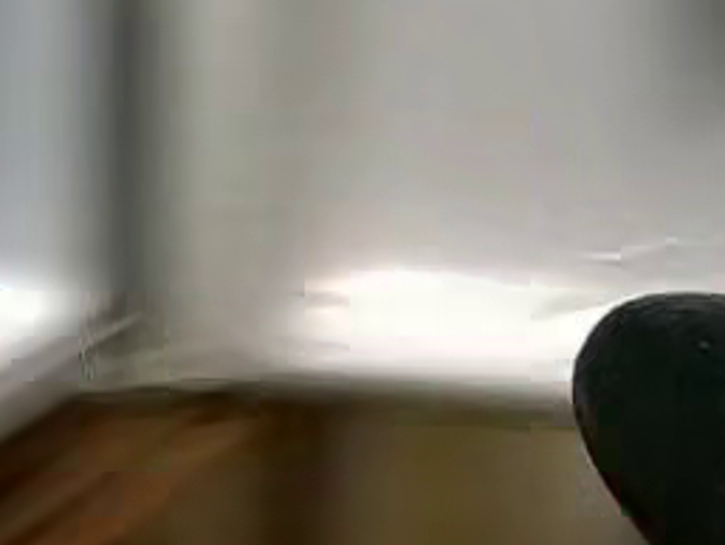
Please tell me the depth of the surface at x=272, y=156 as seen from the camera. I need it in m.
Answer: The surface at x=272, y=156 sits about 0.405 metres away.
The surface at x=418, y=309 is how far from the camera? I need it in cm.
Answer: The surface at x=418, y=309 sits about 41.3 centimetres away.
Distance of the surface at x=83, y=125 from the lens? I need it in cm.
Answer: I'd estimate 44.0 centimetres.
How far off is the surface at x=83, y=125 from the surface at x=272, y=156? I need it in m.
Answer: Approximately 0.087 metres.
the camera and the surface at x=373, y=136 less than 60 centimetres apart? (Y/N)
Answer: Y
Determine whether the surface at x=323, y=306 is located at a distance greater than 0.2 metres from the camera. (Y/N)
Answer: Y
